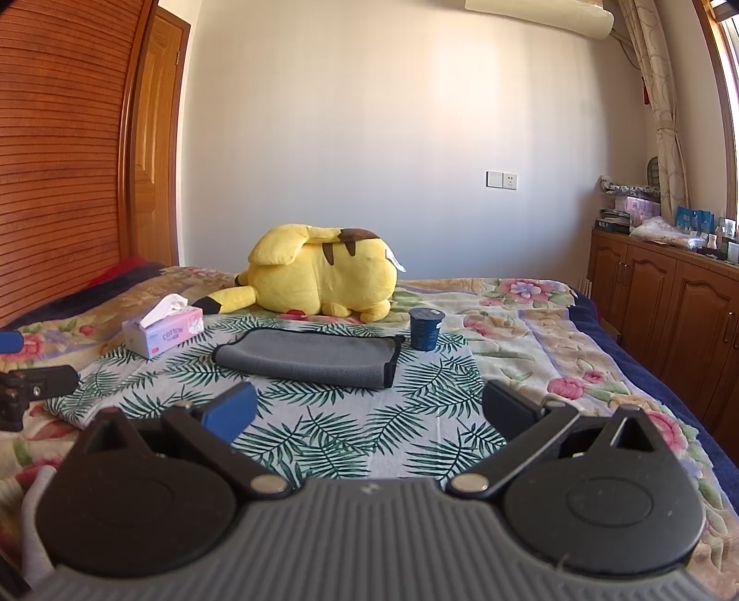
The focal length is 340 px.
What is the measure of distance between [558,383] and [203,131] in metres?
2.17

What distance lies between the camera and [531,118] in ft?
4.98

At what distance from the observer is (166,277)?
0.98 metres

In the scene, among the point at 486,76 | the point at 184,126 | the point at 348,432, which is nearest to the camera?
the point at 348,432

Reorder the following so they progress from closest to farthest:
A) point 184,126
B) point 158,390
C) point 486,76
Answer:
point 158,390, point 486,76, point 184,126

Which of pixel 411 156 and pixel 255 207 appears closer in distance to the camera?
pixel 411 156

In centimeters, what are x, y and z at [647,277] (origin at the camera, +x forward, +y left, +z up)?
(111.3, -119.0, 11.3)

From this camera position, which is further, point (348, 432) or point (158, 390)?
point (158, 390)

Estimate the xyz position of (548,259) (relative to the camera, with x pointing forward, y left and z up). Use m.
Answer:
(1.722, -0.993, 0.244)

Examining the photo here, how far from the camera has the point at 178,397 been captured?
0.42 metres

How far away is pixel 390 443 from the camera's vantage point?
0.38m

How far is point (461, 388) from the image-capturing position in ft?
1.63

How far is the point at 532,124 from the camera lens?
152.7 centimetres

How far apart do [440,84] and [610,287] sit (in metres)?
1.39

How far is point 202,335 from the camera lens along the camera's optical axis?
0.63m

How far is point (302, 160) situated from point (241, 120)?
18.83 inches

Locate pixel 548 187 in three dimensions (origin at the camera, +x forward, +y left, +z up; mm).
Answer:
(1611, -970, 634)

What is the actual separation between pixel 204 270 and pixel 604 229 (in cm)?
192.9

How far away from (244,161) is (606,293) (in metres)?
2.13

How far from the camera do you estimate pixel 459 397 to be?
18.72 inches

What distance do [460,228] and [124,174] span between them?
157.3 cm

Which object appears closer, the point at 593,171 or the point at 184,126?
the point at 593,171

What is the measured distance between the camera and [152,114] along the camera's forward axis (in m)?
1.45
